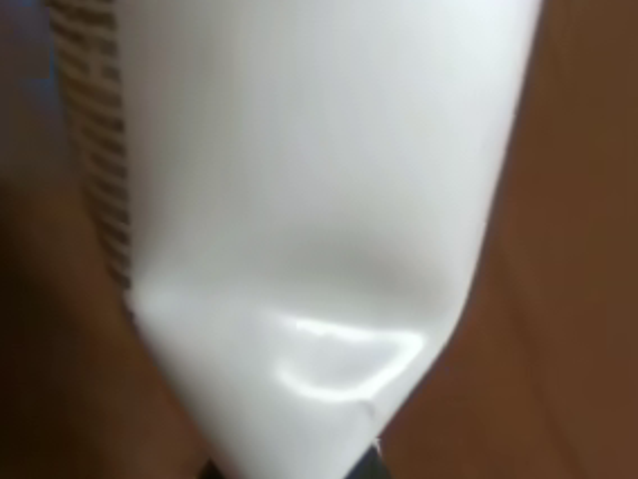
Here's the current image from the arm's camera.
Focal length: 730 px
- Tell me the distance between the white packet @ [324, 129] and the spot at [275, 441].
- 3.0 cm
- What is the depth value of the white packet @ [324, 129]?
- 6.3 cm
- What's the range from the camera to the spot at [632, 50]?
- 26.9 cm
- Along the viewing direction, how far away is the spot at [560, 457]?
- 46.2 cm
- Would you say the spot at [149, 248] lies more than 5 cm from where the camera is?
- yep
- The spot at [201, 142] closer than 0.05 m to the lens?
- nope
